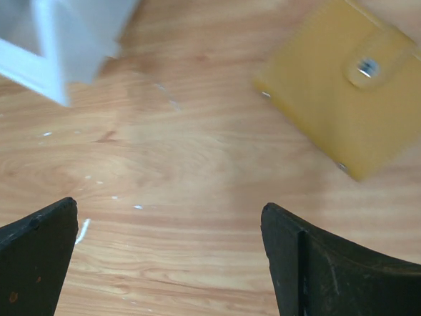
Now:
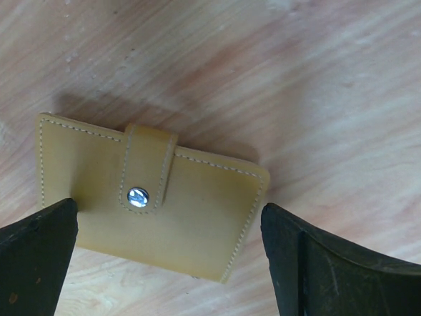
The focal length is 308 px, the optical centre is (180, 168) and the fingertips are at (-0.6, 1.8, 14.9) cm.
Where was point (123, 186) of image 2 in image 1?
[364, 56]
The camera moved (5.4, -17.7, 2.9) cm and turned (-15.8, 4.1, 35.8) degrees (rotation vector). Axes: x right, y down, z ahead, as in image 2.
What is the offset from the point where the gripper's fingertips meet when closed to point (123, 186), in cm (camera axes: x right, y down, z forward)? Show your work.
Same point in image 1: (364, 56)
Lens distortion: small
Corrected for the turn = (364, 56) rotated by (15.8, -4.1, -35.8) degrees = (227, -145)
Parallax in y = -145 - 186 = -331 px
Pixels from centre = -145 - 168 = -313 px
Depth = (focal length × move down - pixels from centre × move ahead) / parallax = (308 × (-17.7) - (-313) × 2.9) / (-331) = (-5451.6 - (-907.7)) / (-331) = -4543.9 / (-331) = 13.7 cm
Right of the camera = (x - centre x) × depth / focal length = (123 - 180) × 13.7 / 308 = -2.5 cm
Down from the camera = (y - centre y) × depth / focal length = (186 - 168) × 13.7 / 308 = 0.8 cm
Offset = (right, down, depth) - fingertips = (-2.5, 0.8, 13.7) - (-0.6, 1.8, 14.9) = (-1.9, -1.0, -1.2) cm
Between the fingers? maybe
